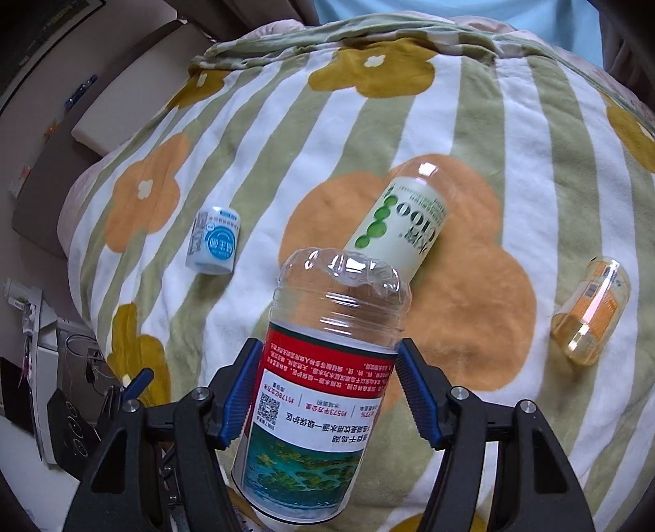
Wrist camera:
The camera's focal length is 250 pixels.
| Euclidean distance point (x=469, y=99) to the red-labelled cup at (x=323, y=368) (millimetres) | 394 |
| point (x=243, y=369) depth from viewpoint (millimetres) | 89 |
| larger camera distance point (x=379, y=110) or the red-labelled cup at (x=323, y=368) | point (x=379, y=110) |
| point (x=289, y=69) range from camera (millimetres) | 416 |
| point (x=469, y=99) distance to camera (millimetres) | 250 |
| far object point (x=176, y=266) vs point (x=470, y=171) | point (x=176, y=266) |
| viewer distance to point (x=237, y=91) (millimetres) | 443 |
